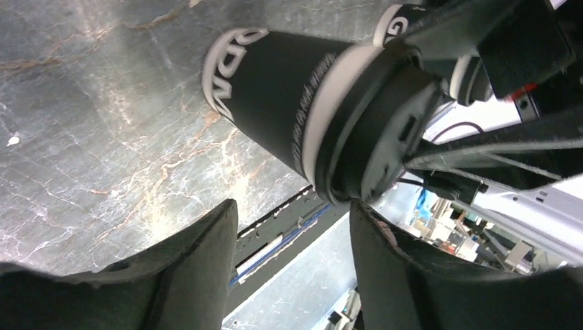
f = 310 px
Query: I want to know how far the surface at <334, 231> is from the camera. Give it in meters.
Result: Approx. 0.507 m
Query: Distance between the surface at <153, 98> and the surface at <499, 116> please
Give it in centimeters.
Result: Approx. 74.4 cm
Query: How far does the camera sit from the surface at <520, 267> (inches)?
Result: Approx. 36.1 in
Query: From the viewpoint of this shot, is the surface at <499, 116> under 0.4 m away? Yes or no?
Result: No
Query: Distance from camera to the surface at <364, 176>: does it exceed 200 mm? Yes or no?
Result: No
